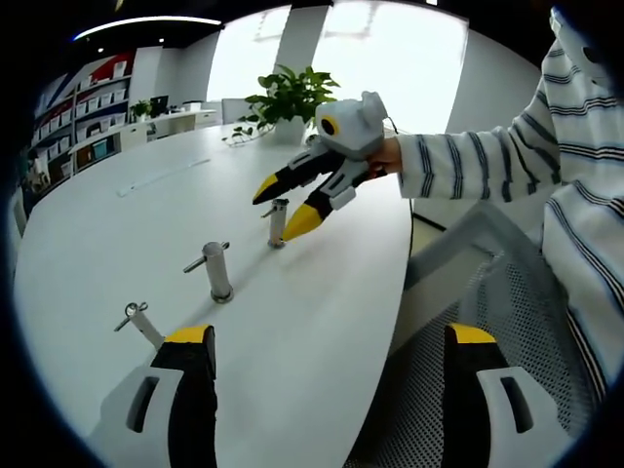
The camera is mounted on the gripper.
Measure the straight-line distance from the point at (172, 325) to the point at (373, 221).
[1] 0.22 metres [2] 0.37 metres
2
Which one is more in the foreground, the point at (407, 144) or the point at (296, 337)?
[1] the point at (407, 144) [2] the point at (296, 337)
2
Between the point at (373, 221) and the point at (345, 246), which is nearer the lens?
[1] the point at (345, 246) [2] the point at (373, 221)
1
How far is it from the point at (494, 311) over to the point at (467, 242)?
[1] 0.11 metres [2] 0.35 metres [3] 0.20 metres
1
Would the point at (494, 311) be more than 0.07 metres from the camera in this shot?
[1] No [2] Yes
2
